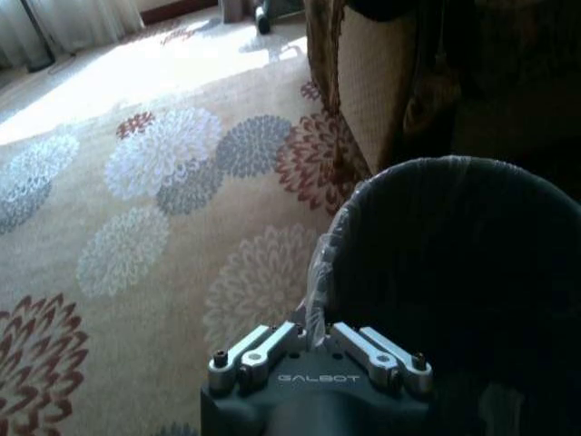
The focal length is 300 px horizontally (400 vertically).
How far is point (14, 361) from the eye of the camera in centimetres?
98.6

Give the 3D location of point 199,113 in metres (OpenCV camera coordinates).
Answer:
(-0.528, -0.455, 1.641)

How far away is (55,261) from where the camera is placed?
4.420ft

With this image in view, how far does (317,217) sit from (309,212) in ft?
0.166

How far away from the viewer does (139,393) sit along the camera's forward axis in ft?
3.082

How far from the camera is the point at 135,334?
1.085m

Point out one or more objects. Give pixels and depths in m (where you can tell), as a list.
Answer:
- trash bin (454, 272)
- carpet (146, 209): 1.548 m

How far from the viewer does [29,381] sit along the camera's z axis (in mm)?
936

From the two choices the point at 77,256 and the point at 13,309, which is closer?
the point at 13,309

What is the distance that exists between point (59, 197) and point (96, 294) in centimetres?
52.6

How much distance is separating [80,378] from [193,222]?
25.28 inches

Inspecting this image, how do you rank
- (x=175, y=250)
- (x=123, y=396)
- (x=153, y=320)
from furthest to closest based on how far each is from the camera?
1. (x=175, y=250)
2. (x=153, y=320)
3. (x=123, y=396)

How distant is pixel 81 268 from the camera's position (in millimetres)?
1341

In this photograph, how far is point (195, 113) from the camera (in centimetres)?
164.4

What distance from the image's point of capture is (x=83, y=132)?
5.453ft

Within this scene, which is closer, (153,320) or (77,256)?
(153,320)

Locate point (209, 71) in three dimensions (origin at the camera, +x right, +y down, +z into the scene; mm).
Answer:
(-499, -665, 1731)

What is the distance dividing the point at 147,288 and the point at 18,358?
419 mm
